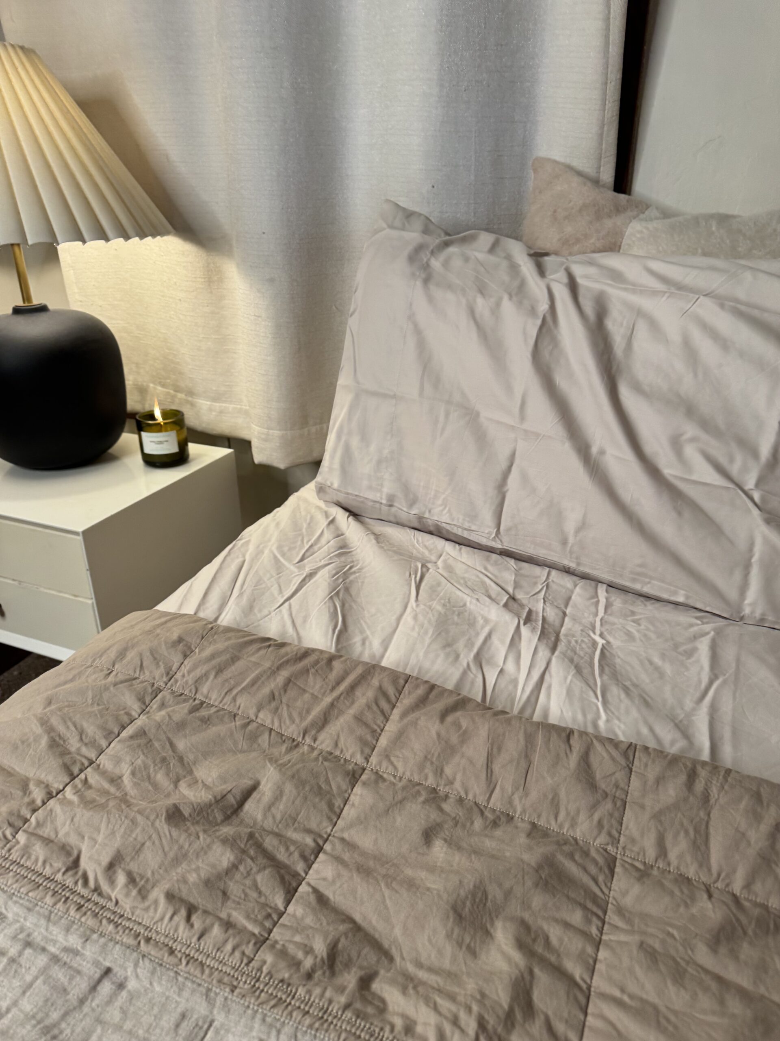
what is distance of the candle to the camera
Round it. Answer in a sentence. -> The depth is 157 centimetres.
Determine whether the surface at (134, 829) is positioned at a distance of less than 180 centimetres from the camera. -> Yes
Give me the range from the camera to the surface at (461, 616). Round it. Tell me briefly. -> About 115 centimetres.
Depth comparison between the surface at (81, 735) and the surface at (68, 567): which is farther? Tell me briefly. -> The surface at (68, 567), I'd say.
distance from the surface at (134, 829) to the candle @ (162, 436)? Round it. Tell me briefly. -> roughly 80 centimetres
